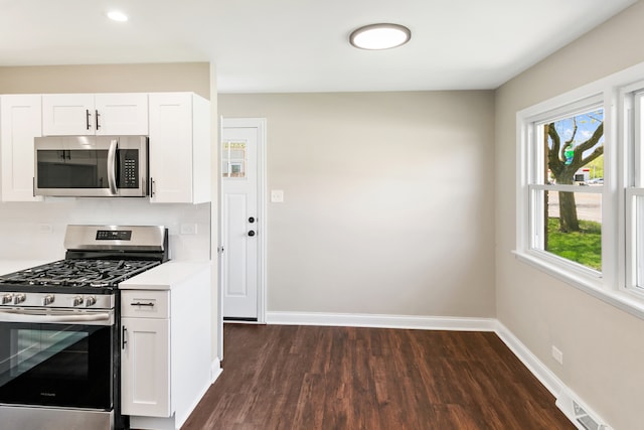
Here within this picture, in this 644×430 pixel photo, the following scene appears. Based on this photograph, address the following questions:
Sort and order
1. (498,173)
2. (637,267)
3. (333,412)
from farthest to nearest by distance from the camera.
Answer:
(498,173) > (333,412) > (637,267)

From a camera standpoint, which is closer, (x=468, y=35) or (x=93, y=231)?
(x=468, y=35)

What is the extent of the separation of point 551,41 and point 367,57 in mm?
1219

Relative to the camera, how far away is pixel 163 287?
7.75ft

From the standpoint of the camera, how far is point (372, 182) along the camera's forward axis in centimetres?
424

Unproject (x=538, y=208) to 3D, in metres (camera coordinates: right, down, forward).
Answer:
(1.81, -0.05, 3.47)

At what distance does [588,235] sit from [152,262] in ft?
9.79

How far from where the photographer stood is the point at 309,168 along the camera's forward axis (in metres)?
4.29

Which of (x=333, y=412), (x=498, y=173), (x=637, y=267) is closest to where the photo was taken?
(x=637, y=267)

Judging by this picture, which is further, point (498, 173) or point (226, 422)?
point (498, 173)

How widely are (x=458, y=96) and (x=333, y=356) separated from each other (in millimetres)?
2767

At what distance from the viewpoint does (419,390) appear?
297cm

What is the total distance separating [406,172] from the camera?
165 inches

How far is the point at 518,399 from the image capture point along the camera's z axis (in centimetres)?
282

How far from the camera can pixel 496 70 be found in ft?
11.2

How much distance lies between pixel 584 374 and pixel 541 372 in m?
0.56

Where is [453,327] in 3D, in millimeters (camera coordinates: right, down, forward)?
(1332, 1143, 4215)

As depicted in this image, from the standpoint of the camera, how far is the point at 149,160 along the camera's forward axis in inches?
111

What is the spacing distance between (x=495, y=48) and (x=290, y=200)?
2.33m

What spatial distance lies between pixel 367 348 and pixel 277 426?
1.40 meters

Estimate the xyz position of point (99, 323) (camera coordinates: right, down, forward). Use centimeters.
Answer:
(-125, 61, 233)

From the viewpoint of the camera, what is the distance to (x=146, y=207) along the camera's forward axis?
3.13 metres
